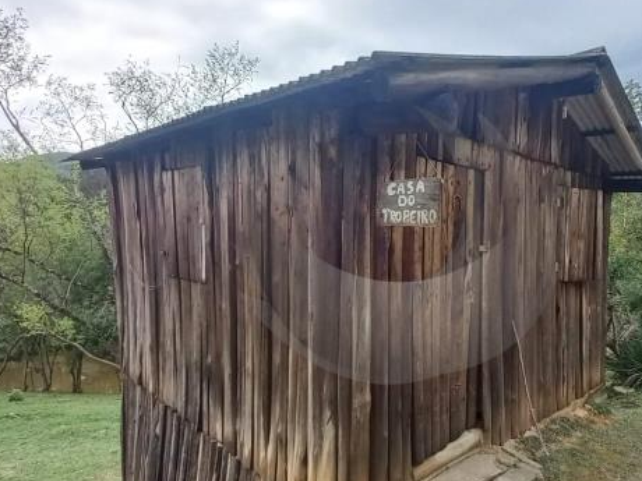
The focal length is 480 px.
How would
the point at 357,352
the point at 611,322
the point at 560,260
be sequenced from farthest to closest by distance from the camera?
the point at 611,322 → the point at 560,260 → the point at 357,352

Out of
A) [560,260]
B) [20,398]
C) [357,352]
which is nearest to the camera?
[357,352]

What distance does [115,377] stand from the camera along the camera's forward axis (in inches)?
777

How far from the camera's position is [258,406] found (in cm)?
387

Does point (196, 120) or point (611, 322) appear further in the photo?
point (611, 322)

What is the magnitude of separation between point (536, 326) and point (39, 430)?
987 cm

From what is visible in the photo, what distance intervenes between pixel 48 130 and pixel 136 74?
3.14 m

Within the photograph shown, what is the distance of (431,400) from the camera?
11.9 feet

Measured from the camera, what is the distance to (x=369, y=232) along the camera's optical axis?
321 cm

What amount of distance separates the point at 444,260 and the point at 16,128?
1591 cm

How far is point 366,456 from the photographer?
3.19m

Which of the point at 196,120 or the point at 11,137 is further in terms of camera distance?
the point at 11,137

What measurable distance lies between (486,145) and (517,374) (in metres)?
2.25

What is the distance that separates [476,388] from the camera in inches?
159

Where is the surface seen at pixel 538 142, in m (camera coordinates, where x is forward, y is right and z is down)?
(4.69, 2.22, -0.99)

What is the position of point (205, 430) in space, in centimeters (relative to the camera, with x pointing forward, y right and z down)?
(453, -103, 177)

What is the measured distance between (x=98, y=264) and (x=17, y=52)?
677 cm

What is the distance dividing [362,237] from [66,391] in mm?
21188

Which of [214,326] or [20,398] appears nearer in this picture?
[214,326]

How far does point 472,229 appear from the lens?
153 inches

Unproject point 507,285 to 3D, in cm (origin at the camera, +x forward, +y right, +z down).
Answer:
(431, 177, 42)

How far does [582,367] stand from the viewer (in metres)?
5.72

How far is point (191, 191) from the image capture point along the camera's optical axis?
4.58 metres
